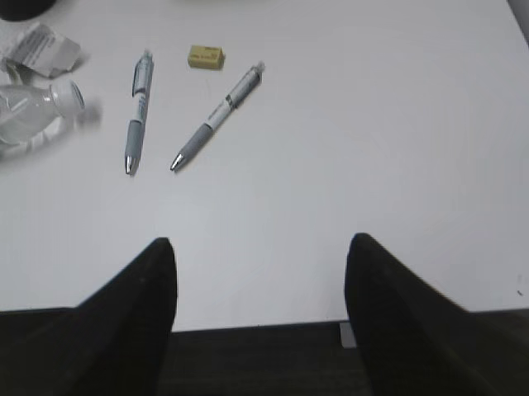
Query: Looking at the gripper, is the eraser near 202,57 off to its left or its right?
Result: Left
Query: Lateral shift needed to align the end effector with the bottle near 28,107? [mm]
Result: Left by 200 mm
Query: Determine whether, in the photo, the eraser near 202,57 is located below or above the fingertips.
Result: Above
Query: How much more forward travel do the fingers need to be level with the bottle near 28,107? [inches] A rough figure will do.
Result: Approximately 10 in
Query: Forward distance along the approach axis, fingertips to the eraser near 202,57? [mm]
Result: Approximately 330 mm
